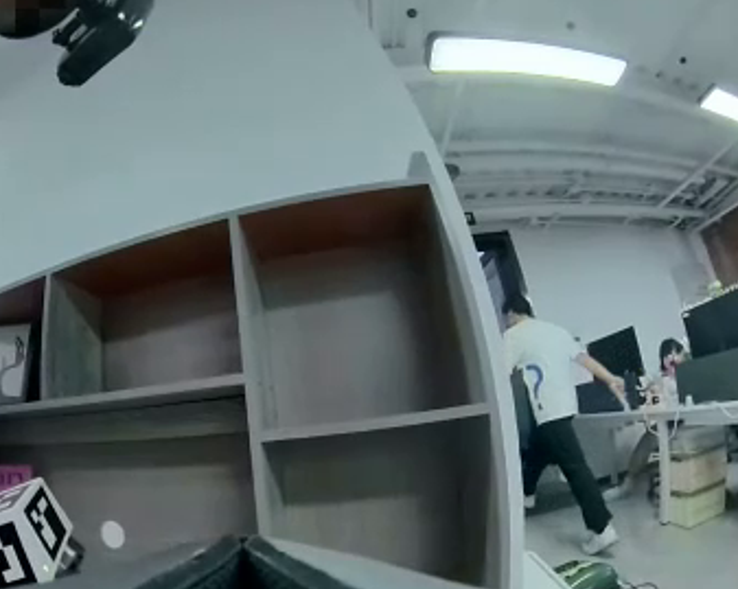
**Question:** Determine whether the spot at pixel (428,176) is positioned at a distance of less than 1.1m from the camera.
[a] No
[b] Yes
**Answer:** [b] Yes

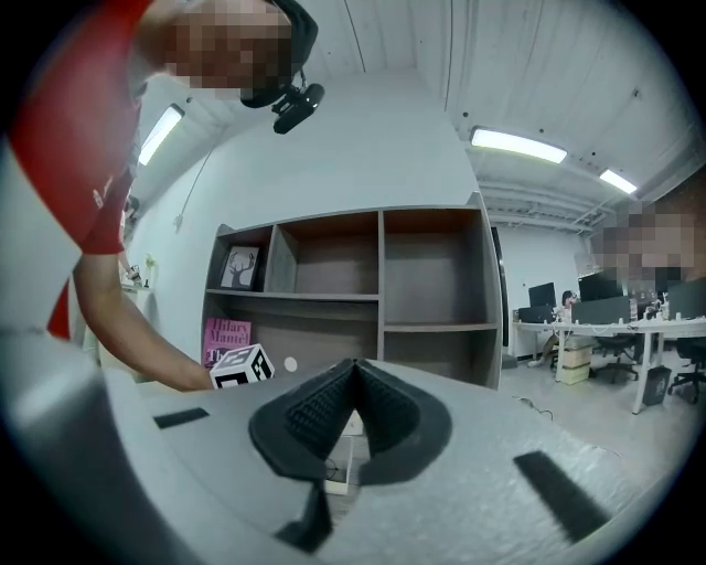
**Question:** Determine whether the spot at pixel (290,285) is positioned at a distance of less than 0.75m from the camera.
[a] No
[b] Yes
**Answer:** [b] Yes

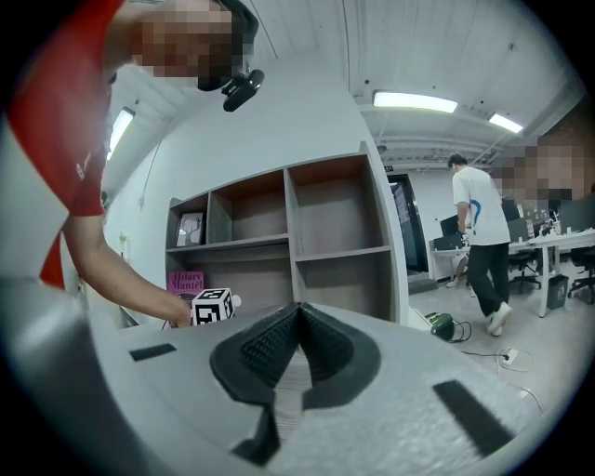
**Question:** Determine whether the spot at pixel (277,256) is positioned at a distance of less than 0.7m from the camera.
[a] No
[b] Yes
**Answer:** [b] Yes

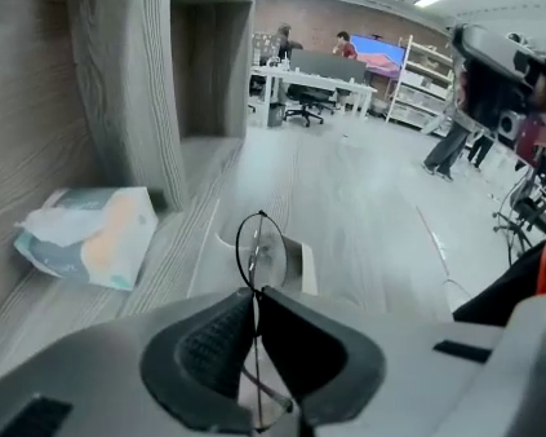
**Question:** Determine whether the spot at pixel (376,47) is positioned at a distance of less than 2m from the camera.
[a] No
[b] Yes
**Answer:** [a] No

